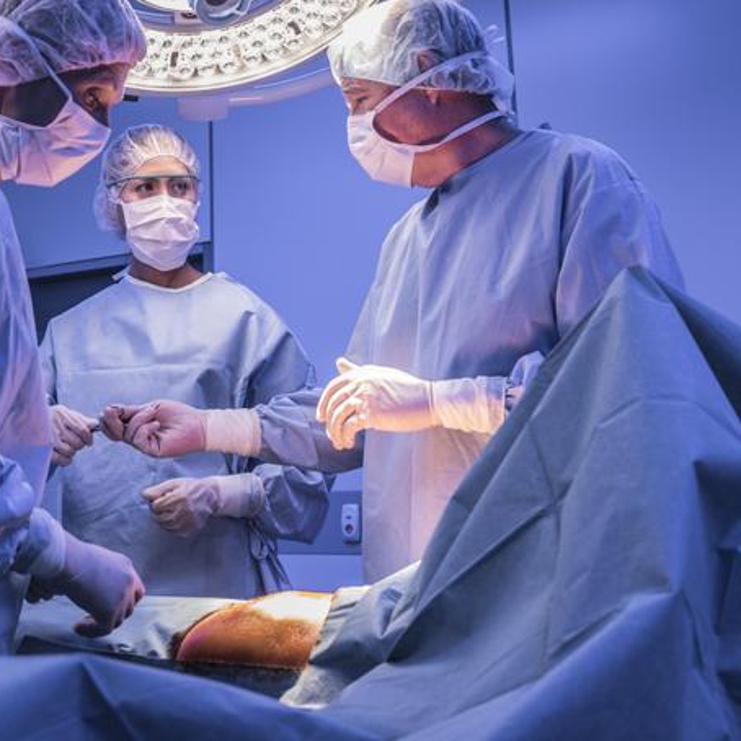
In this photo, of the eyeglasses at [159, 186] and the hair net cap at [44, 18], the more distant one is the eyeglasses.
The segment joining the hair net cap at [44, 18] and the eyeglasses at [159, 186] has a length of 3 feet.
